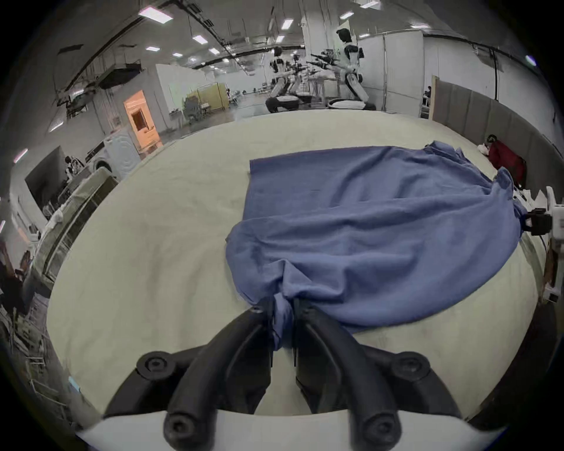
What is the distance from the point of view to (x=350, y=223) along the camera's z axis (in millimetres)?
201

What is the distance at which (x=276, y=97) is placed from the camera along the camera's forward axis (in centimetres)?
283.0

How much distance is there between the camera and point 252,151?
1.297 ft

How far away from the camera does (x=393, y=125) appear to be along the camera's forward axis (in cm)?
52.0

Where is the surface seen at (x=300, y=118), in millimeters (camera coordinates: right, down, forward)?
(80, -478, 637)

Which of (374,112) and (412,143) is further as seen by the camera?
(374,112)

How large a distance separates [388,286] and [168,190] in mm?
444

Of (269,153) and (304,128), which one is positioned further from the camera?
(304,128)

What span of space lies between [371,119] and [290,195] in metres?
0.680

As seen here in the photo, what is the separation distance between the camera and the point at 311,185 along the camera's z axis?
25.8 cm

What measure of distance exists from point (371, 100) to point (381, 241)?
4065 mm

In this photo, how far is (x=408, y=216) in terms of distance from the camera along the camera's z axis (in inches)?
7.64

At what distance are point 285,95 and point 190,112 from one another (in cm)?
405.7

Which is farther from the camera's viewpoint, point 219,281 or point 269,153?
point 269,153

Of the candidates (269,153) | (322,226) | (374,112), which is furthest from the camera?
(374,112)

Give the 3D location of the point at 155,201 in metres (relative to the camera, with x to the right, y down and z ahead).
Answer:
(-0.285, -0.056, 0.303)

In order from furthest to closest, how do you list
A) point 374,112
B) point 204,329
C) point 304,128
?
point 374,112
point 304,128
point 204,329

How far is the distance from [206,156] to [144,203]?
22.4cm

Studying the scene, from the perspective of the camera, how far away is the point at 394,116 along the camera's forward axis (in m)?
0.686

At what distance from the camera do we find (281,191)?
25.4 centimetres

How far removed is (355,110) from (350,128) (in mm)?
484

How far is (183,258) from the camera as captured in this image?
0.182 metres

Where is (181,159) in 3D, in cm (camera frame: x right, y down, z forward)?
(-34.7, -22.9, 47.7)
